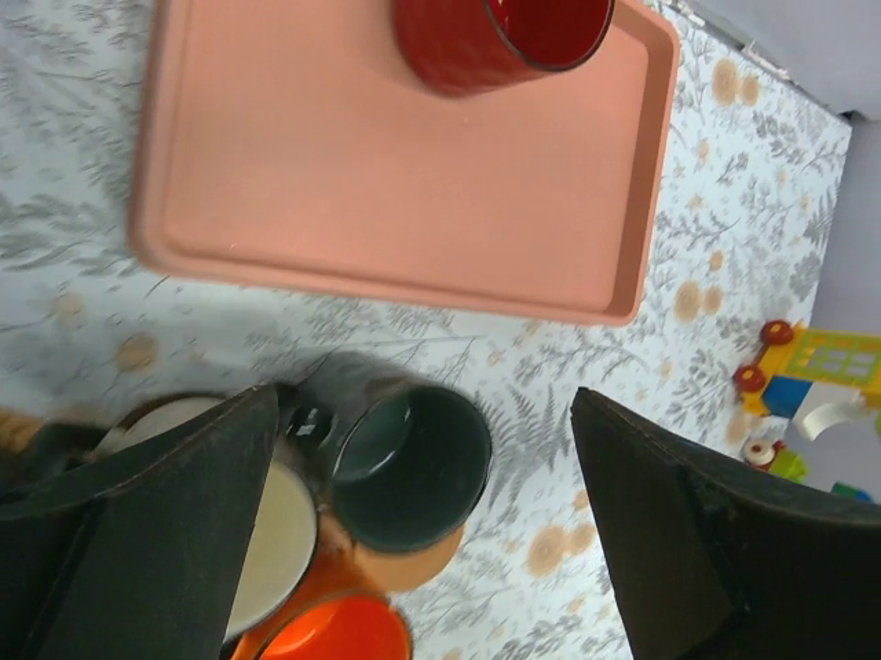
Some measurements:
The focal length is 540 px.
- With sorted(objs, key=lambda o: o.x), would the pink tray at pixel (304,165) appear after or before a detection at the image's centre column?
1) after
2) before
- 2)
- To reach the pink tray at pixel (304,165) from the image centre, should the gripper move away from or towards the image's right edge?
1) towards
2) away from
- 2)
